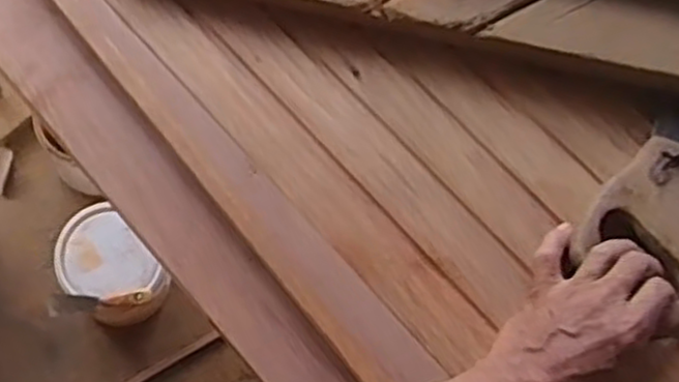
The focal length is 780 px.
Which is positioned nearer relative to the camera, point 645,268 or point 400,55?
point 645,268

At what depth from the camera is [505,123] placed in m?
0.66

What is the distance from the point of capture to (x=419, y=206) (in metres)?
0.63

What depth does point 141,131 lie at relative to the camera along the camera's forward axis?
607 millimetres

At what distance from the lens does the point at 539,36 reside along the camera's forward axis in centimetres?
66.2

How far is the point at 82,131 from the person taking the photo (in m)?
0.60

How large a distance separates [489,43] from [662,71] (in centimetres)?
13.9

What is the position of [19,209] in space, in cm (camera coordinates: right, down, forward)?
(-61.4, 3.6, 143.1)

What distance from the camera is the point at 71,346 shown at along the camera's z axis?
135.6 centimetres

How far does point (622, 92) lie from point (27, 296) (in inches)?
43.31

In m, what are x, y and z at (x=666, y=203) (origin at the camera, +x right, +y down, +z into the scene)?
(0.245, 0.008, 0.639)

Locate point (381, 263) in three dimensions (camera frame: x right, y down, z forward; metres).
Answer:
(0.030, 0.055, 0.607)

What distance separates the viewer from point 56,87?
0.61m

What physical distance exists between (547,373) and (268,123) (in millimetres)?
273

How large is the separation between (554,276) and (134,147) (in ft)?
1.08

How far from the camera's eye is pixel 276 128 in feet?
2.06

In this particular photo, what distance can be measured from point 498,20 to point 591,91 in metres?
0.10

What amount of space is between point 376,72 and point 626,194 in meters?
0.21

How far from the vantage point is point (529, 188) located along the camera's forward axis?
25.52 inches
